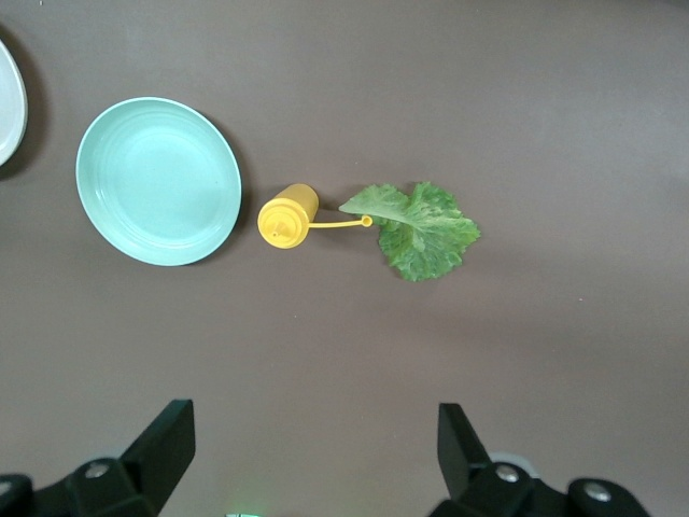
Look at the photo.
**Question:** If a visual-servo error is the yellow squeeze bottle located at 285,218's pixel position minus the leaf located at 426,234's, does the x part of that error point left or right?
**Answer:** left

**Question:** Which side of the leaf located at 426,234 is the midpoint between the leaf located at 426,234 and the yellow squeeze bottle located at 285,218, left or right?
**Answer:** left

